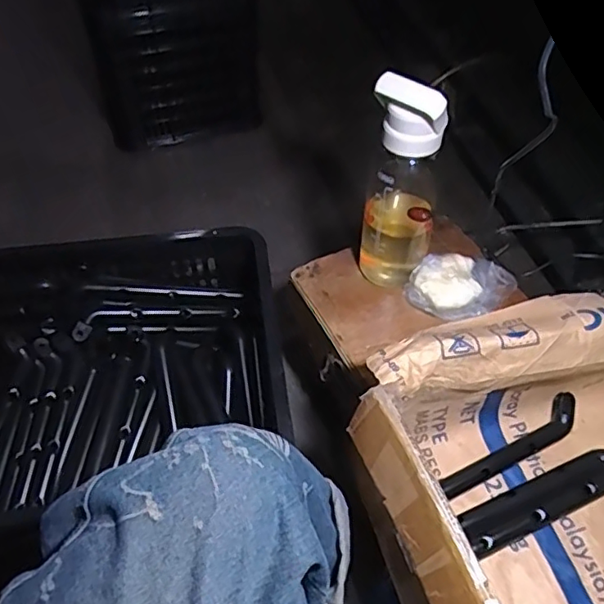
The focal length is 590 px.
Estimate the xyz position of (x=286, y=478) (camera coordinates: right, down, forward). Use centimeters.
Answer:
(-1.1, 12.9, 43.1)

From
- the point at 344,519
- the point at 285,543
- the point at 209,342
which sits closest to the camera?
the point at 285,543

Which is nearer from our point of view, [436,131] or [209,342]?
[436,131]

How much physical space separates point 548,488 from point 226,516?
15.02 inches

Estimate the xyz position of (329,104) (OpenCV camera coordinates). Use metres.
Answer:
(0.071, -0.513, 1.522)

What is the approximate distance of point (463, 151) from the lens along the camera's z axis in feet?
4.01

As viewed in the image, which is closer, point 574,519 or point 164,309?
point 574,519

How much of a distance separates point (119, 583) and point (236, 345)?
419 mm

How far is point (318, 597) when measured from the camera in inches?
17.74

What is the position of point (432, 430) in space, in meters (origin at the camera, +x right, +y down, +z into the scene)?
(0.146, 0.144, 0.658)

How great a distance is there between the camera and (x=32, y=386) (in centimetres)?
70.3

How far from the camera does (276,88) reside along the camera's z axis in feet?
4.52

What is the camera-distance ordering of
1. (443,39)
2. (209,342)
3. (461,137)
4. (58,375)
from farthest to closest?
1. (443,39)
2. (461,137)
3. (209,342)
4. (58,375)

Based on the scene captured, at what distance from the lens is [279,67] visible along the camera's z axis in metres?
1.34

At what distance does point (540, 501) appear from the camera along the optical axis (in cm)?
60.6

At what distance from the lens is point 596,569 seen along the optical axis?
58.2 centimetres

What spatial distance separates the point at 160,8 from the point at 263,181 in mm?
390

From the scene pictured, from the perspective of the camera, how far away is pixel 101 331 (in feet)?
2.44

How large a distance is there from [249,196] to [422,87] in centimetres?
74.3

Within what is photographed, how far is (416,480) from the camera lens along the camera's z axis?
505 mm

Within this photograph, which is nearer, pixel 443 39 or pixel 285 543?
pixel 285 543

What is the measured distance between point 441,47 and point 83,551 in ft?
4.59
